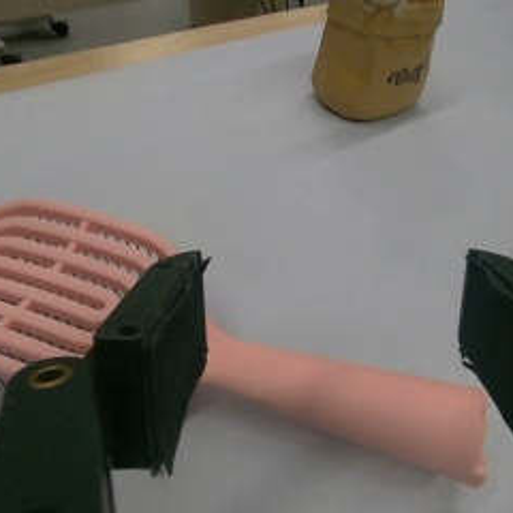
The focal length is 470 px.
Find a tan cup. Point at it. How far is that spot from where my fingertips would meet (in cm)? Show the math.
Where the fingertips would meet: at (326, 287), depth ≈ 11.4 cm
Tan cup: at (372, 63), depth ≈ 30.5 cm
Forward = object depth − fingertip depth = 30.5 − 11.4 = 19.1 cm
Right of the fingertips ≈ 4.7 cm
Down from the fingertips ≈ -13.5 cm
Straight-line distance = √(forward² + right² + down²) = √(19.1² + 4.7² + (-13.5)²) = 23.9 cm
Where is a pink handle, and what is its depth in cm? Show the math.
Location: (413, 417)
Edges: (334, 433), (359, 365)
Apparent span = √((359 − 334)² + (433 − 365)²) = 72 px
Physical span ≈ 2.4 cm
Distance = focal length × physical span ÷ apparent span = 470 × 2.4 ÷ 72 = 15.7 cm
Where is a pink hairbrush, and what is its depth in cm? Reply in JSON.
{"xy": [1, 304], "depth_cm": 16.2}
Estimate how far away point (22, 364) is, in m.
0.14
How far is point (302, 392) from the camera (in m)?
0.15
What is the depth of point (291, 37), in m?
0.44
